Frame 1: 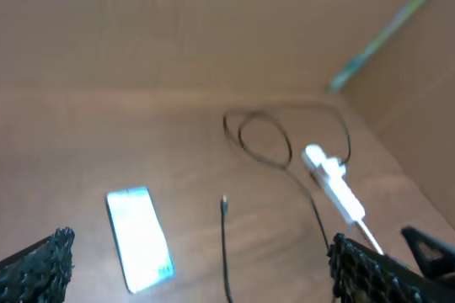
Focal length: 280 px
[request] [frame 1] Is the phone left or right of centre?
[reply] left
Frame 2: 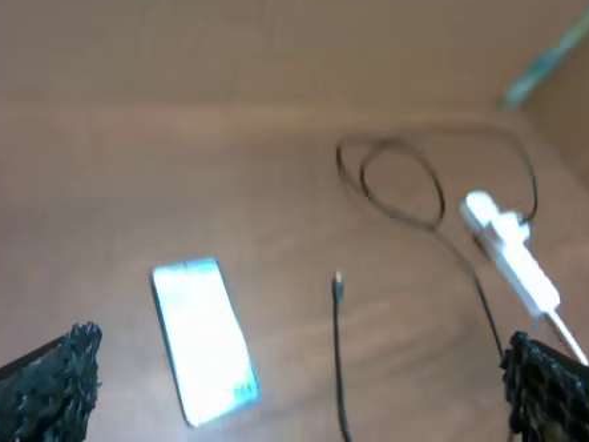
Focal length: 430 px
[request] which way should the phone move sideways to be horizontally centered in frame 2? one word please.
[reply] right
